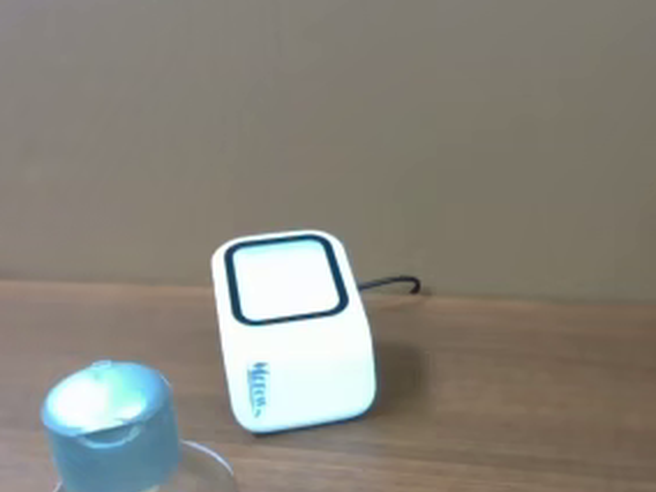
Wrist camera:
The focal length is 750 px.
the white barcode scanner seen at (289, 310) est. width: 8.7cm
